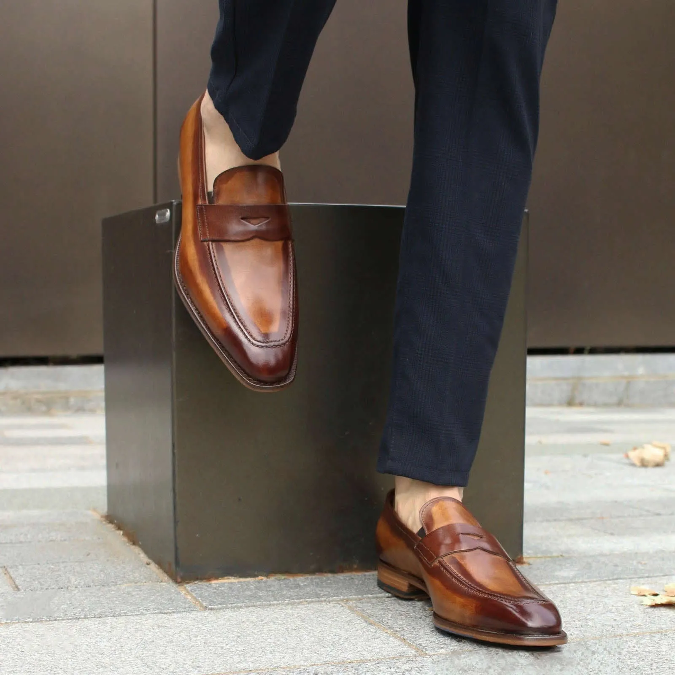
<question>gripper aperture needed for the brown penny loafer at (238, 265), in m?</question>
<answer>0.11 m wide.</answer>
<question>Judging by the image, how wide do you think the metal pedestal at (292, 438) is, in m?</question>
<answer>About 0.38 m.</answer>
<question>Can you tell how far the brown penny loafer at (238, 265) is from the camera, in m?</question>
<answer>1.33 m.</answer>
